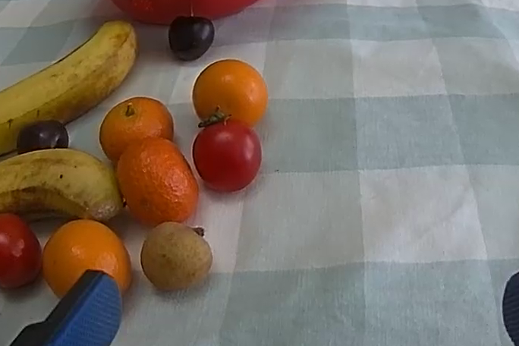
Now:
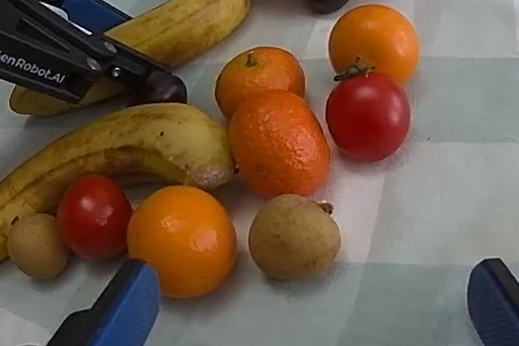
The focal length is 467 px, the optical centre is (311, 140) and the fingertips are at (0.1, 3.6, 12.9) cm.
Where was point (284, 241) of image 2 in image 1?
[169, 259]
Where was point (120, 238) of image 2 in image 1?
[32, 267]
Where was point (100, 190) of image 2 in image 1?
[11, 226]
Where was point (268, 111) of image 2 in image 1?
[148, 155]
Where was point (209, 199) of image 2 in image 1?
[105, 229]
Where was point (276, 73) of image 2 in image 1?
[150, 122]
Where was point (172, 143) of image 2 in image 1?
[71, 184]
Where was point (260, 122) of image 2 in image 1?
[143, 165]
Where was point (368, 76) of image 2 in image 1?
[226, 123]
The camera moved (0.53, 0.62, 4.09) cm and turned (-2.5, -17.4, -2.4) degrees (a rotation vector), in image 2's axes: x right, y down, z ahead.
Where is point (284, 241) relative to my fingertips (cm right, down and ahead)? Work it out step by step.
Match in image 1: (169, 259)
Lens distortion: too large to triangulate
Depth ≈ 13.5 cm
Right of the camera = (x - centre x) * depth / focal length = (284 - 311) * 13.5 / 467 = -0.8 cm
Down from the camera = (y - centre y) * depth / focal length = (241 - 140) * 13.5 / 467 = 2.9 cm
Offset = (right, down, depth) - fingertips = (-0.8, 2.9, 13.5) - (0.1, 3.6, 12.9) = (-0.9, -0.7, 0.6) cm
Would closing now pinch that exact spot? maybe
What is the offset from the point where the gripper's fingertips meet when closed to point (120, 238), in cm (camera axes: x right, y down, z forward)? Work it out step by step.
Match in image 1: (32, 267)
Lens distortion: too large to triangulate
Depth ≈ 15.9 cm
Right of the camera ≈ -7.0 cm
Down from the camera ≈ 3.6 cm
Offset = (right, down, depth) - fingertips = (-7.0, 3.6, 15.9) - (0.1, 3.6, 12.9) = (-7.1, 0.0, 3.0) cm
Would closing now pinch that exact spot? no
